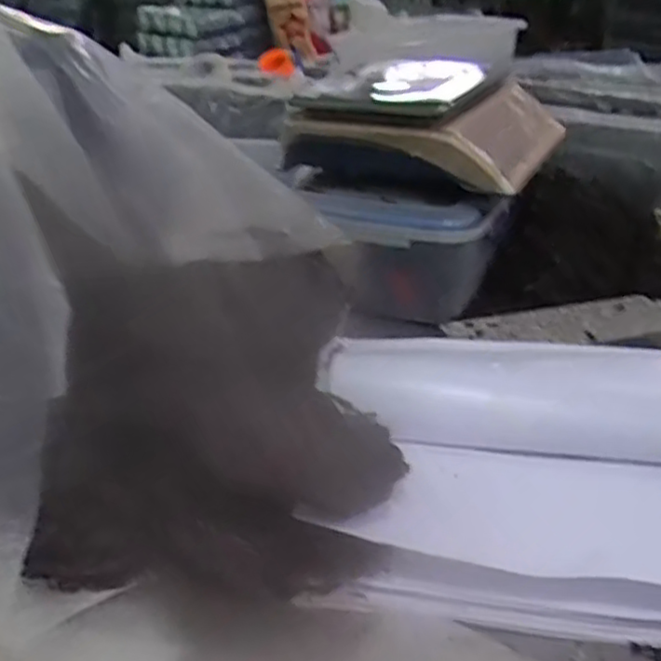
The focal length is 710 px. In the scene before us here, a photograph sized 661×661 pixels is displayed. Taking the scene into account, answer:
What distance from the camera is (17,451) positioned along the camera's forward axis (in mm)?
434

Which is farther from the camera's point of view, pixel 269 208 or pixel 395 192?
pixel 395 192

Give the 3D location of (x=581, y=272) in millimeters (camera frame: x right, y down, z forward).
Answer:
(368, -85, 1036)

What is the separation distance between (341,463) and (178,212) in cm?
35.3

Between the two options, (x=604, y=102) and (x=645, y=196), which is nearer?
(x=645, y=196)

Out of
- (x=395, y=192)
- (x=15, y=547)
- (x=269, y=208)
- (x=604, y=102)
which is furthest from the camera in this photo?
(x=604, y=102)

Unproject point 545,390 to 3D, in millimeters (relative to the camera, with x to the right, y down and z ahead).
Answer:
(221, 62, 727)

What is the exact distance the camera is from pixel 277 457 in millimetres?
606

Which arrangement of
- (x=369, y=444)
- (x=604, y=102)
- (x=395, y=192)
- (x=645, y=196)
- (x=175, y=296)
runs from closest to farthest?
(x=369, y=444)
(x=175, y=296)
(x=395, y=192)
(x=645, y=196)
(x=604, y=102)

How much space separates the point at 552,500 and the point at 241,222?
0.461m

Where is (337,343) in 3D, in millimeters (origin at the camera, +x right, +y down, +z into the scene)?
(8, 15, 841)

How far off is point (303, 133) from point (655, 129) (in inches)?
25.52

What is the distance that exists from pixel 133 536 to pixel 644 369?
0.534 meters

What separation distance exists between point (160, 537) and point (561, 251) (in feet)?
2.401

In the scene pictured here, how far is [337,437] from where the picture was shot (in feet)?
2.115

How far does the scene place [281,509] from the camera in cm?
55.8

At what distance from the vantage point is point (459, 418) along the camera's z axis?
2.420ft

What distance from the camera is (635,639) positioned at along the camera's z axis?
53.1 centimetres

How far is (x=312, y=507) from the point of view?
56.4cm

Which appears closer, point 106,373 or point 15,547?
point 15,547

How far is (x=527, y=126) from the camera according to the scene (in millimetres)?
1056

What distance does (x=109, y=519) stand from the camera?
564 millimetres

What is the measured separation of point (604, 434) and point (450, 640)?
11.01 inches
